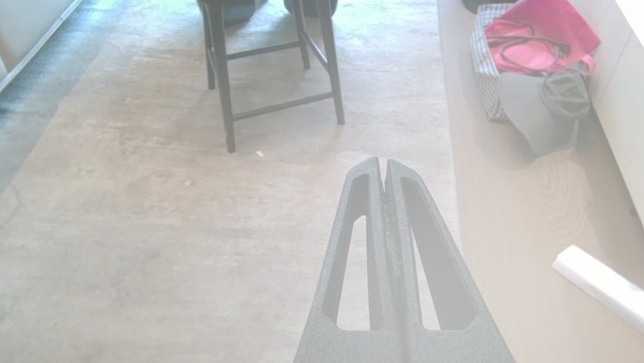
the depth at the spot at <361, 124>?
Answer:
Approximately 177 cm
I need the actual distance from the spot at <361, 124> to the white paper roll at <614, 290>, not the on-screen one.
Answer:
Approximately 95 cm
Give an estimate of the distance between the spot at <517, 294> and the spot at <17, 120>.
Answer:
Approximately 181 cm
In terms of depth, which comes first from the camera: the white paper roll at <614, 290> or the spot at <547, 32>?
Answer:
The white paper roll at <614, 290>
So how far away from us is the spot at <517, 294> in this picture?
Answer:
Approximately 128 cm
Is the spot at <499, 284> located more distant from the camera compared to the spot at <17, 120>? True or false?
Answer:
False
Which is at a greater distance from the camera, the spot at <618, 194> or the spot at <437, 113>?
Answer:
The spot at <437, 113>
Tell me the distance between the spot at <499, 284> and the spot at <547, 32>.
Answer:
Approximately 103 cm
